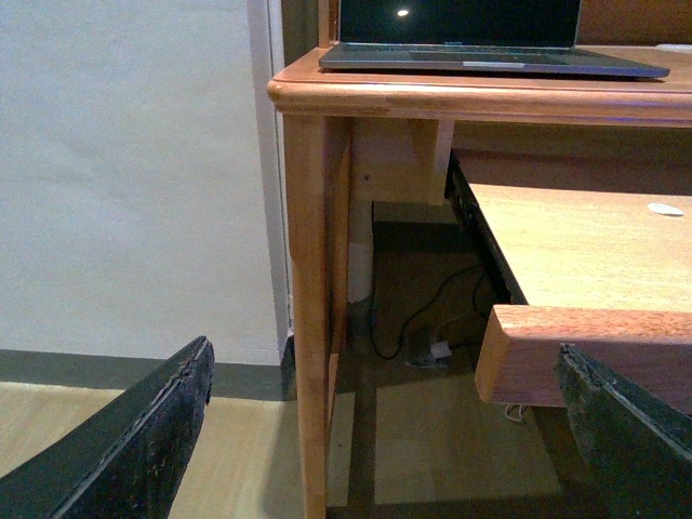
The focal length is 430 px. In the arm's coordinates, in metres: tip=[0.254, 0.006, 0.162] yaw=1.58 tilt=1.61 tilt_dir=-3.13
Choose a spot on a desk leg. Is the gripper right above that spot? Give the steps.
Desk leg: at (316, 140)
Where the gripper would land: (370, 516)
Error right in the picture: about -0.033 m
Error up in the picture: about 0.297 m
Picture right, in the arm's axes = (cos(yaw), sin(yaw)) = (cos(1.58), sin(1.58)) = (-0.009, 1.000)
Picture up, in the arm's axes = (-sin(yaw), cos(yaw)) = (-1.000, -0.009)
Move = error right * picture right + error up * picture up = -0.033 * (-0.009, 1.000) + 0.297 * (-1.000, -0.009) = (-0.297, -0.036) m
Target = tip + move = (0.254, 0.006) + (-0.297, -0.036) = (-0.043, -0.030) m
Distance to move = sqrt((-0.297)^2 + (-0.036)^2) = 0.299 m
Lined up (within 0.02 m)? 0.299 >= 0.02, so no
